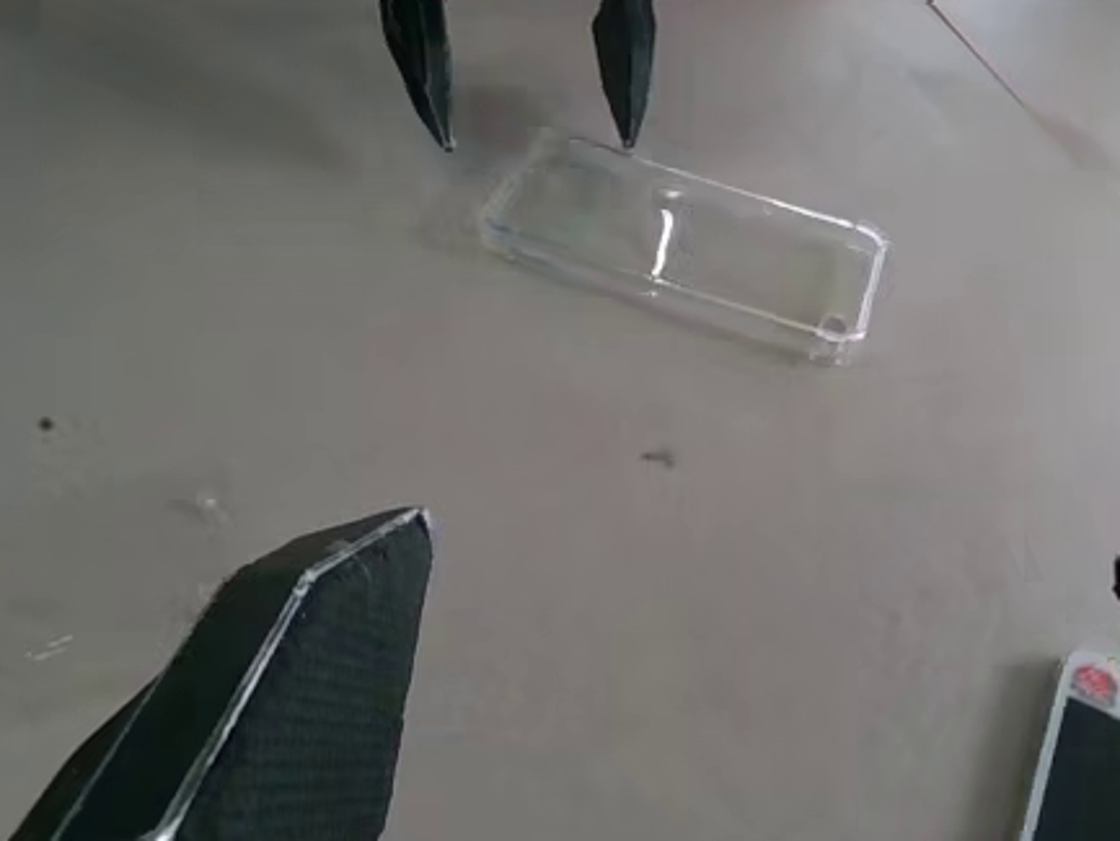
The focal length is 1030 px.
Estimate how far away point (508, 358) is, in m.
0.284
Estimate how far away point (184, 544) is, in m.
0.233
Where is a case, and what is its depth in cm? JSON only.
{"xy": [681, 244], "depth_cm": 32.6}
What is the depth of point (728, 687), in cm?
23.1
